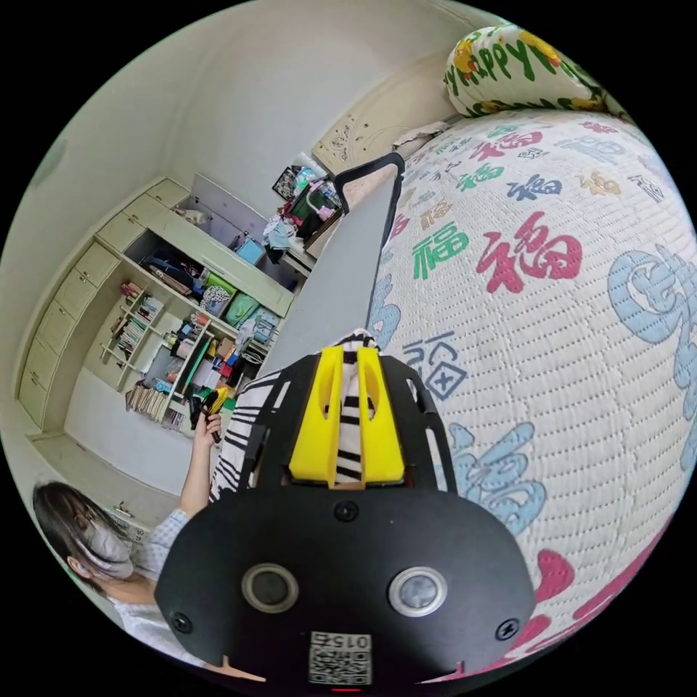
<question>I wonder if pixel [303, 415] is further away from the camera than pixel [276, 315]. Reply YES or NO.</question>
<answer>NO</answer>
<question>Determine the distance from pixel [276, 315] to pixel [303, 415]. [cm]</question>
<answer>Around 265.9cm</answer>
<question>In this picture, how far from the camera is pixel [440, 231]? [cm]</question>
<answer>Around 28.2cm</answer>
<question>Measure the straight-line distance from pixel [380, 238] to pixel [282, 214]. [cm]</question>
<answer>Around 185.0cm</answer>
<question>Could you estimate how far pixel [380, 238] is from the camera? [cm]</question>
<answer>Around 44.5cm</answer>
